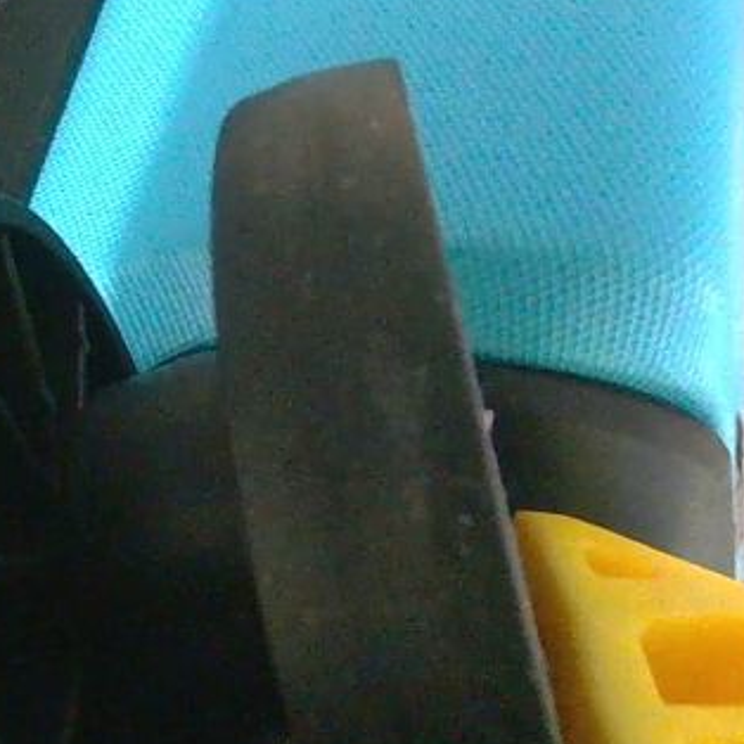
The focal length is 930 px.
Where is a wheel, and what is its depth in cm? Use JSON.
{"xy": [330, 430], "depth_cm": 5.4}
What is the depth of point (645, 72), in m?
0.130
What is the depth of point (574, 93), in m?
0.130
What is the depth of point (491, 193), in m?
0.125
